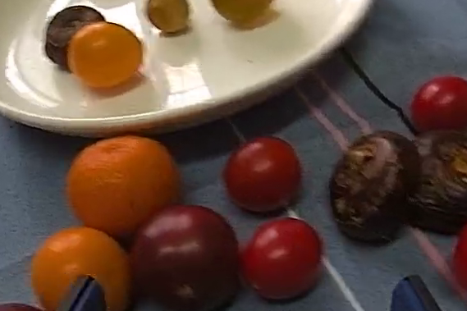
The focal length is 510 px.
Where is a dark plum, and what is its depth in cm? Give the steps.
Position in the image: (185, 247)
Edges: (131, 269), (239, 253)
Apparent size = √((239 - 131)² + (269 - 253)²) = 109 px
Physical size ≈ 3.8 cm
Distance = focal length × physical size / apparent size = 510 × 3.8 / 109 = 17.8 cm
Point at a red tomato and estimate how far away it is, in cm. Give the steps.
Position in the image: (281, 258)
Edges: (277, 218), (287, 301)
Apparent size = √((287 - 277)² + (301 - 218)²) = 84 px
Physical size ≈ 2.9 cm
Distance = focal length × physical size / apparent size = 510 × 2.9 / 84 = 17.6 cm
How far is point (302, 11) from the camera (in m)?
0.287
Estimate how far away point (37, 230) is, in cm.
21.1
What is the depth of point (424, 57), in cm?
25.0
